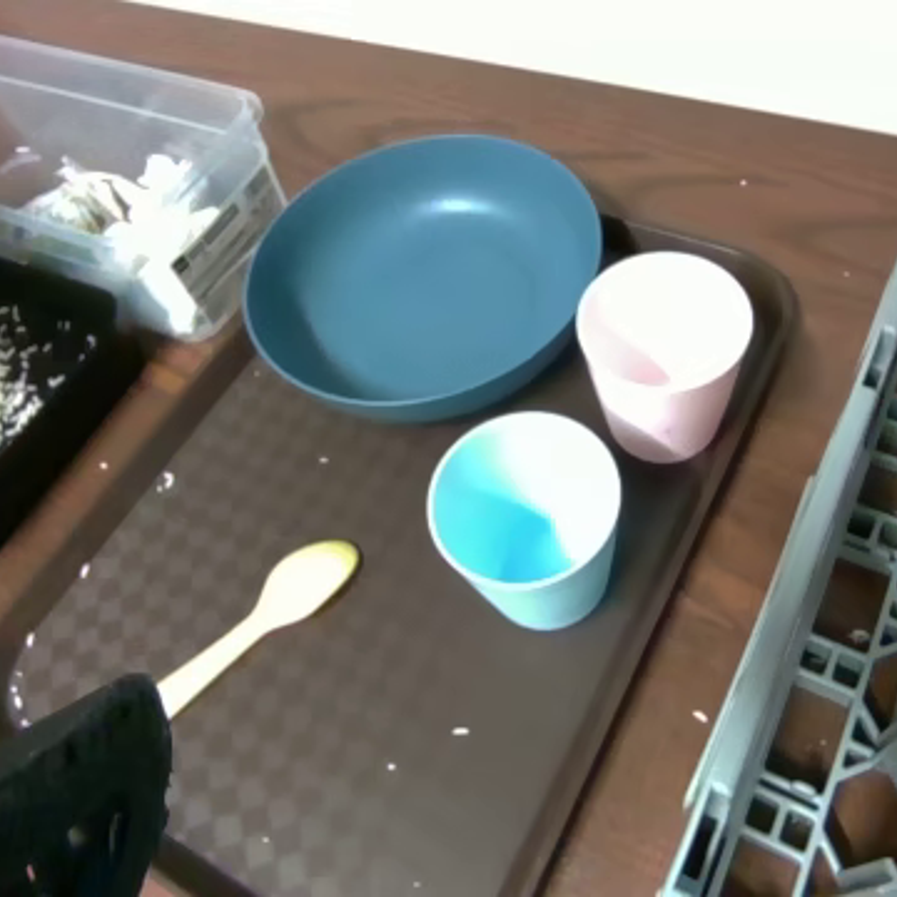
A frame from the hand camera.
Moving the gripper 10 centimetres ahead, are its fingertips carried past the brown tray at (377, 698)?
no

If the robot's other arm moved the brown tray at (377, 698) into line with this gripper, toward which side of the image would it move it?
right

